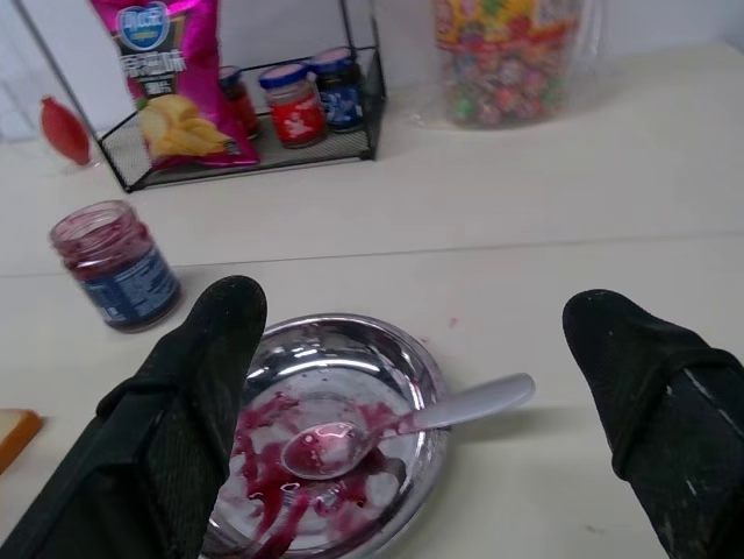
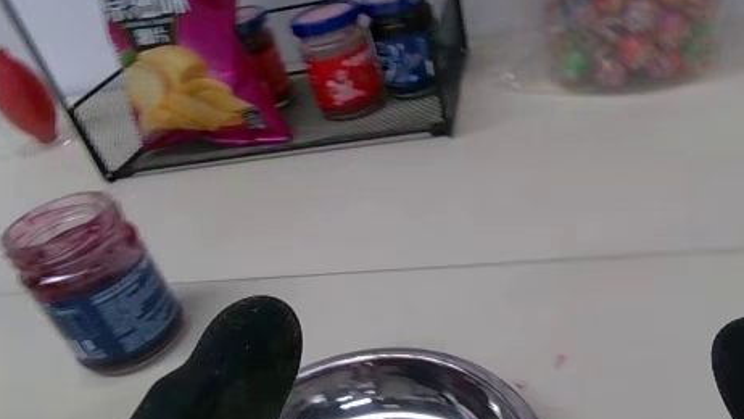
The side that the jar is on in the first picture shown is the left.
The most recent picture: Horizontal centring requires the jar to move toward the right.
